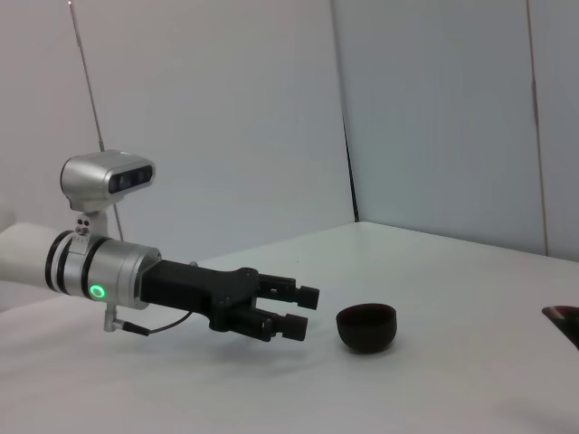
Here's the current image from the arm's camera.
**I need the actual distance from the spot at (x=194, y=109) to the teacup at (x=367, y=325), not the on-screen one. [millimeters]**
502mm

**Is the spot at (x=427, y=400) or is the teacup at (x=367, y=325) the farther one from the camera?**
the teacup at (x=367, y=325)

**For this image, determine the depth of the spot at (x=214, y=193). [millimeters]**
880mm

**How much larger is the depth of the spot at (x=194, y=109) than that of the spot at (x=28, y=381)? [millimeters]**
342mm

